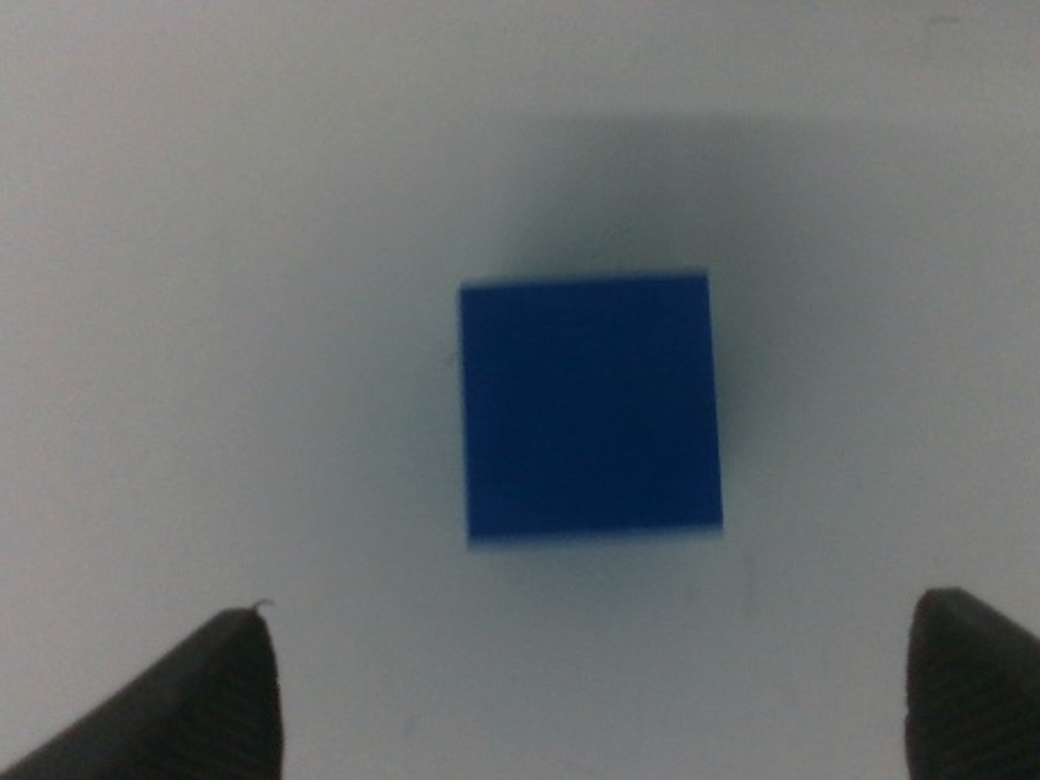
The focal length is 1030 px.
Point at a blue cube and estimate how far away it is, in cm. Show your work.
Position in the image: (587, 350)
Opposite edges: (581, 278), (596, 533)
Size in the image = √((596 - 581)² + (533 - 278)²) = 255 px
Actual size ≈ 5.0 cm
Distance = focal length × actual size / size in the image = 1030 × 5.0 / 255 = 20.2 cm
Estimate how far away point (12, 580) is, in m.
0.248
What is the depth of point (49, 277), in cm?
25.2
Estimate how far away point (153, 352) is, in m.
0.252
